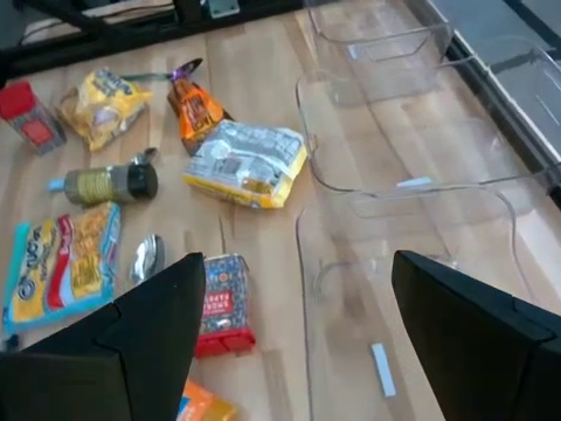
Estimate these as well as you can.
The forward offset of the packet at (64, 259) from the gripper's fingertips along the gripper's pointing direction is 260 mm.
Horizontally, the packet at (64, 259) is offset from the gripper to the left.
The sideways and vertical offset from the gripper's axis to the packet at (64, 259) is 230 mm left and 136 mm down.
